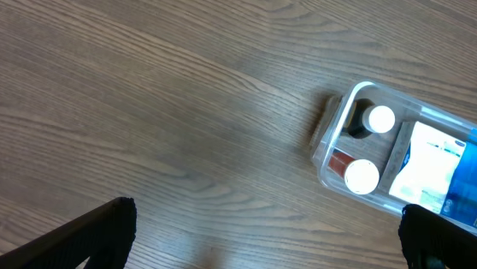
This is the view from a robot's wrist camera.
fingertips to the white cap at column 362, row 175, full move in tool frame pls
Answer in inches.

right: 3.7 in, down: 3.9 in, forward: 5.8 in

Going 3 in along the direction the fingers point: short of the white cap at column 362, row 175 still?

yes

